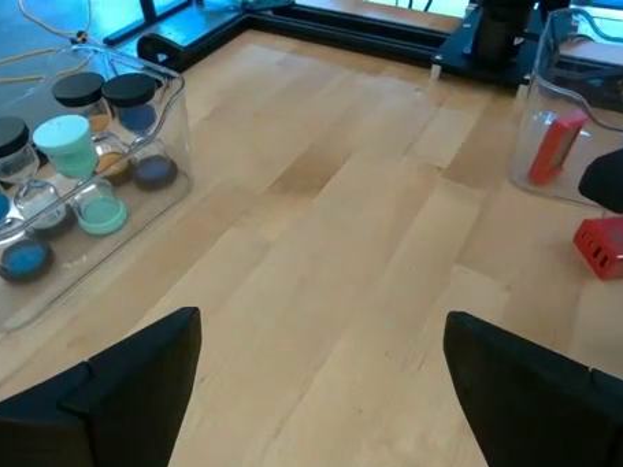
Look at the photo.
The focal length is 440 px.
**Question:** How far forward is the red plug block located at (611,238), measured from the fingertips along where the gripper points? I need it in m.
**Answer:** approximately 0.23 metres

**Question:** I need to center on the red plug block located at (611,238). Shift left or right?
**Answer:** right

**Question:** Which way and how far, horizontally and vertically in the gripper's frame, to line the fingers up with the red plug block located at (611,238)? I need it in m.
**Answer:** right 0.25 metres, down 0.05 metres

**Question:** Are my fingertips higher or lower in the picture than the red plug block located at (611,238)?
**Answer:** lower

